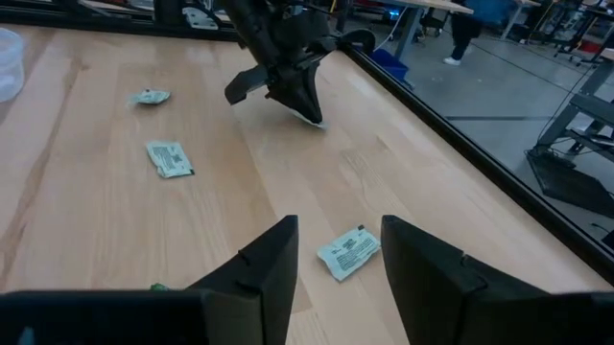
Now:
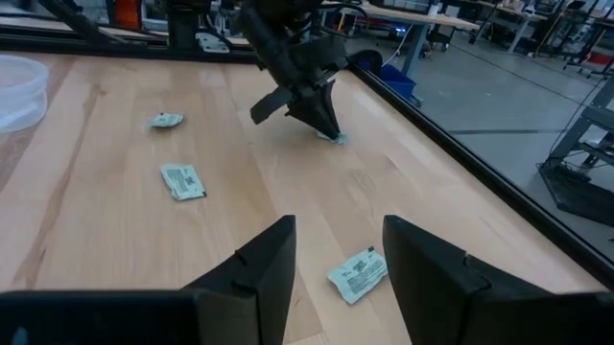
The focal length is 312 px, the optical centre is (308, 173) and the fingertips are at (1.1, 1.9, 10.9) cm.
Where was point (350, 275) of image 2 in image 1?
[340, 253]
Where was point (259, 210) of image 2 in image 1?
[247, 188]
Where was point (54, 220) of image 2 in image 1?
[32, 198]
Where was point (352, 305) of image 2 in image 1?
[341, 281]
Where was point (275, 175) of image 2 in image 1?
[265, 154]
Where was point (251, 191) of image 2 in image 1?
[240, 169]
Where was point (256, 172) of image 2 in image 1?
[245, 150]
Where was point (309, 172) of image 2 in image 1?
[299, 151]
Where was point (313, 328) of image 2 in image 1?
[302, 304]
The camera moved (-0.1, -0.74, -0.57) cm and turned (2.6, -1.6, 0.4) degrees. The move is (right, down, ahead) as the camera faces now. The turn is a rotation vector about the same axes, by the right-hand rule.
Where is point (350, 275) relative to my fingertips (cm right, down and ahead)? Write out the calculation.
In image 1: (340, 253)
Lens distortion: small
With the camera's turn undone = (340, 253) rotated by (-2.6, 1.6, -0.4) degrees = (350, 268)
Disparity in y = 268 - 275 = -7 px, too small to triangulate
Depth by eye ≈ 26.3 cm
Right of the camera = (x - centre x) × depth / focal length = (350 - 308) × 26.3 / 312 = 3.5 cm
Down from the camera = (y - centre y) × depth / focal length = (275 - 173) × 26.3 / 312 = 8.6 cm
Offset = (right, down, depth) - fingertips = (3.5, 8.6, 26.3) - (1.1, 1.9, 10.9) = (2.4, 6.7, 15.4) cm
If I closed now, would that point be between the fingertips? no
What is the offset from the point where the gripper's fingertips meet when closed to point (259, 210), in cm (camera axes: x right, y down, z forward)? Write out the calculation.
In image 1: (247, 188)
Lens distortion: small
With the camera's turn undone = (247, 188) rotated by (-2.6, 1.6, -0.4) degrees = (256, 203)
Disparity in y = 203 - 210 = -7 px, too small to triangulate
Depth by eye ≈ 31.2 cm
Right of the camera = (x - centre x) × depth / focal length = (259 - 308) × 31.2 / 312 = -4.9 cm
Down from the camera = (y - centre y) × depth / focal length = (210 - 173) × 31.2 / 312 = 3.7 cm
Offset = (right, down, depth) - fingertips = (-4.9, 3.7, 31.2) - (1.1, 1.9, 10.9) = (-6.0, 1.8, 20.3) cm
If I closed now, would that point be between the fingertips? no
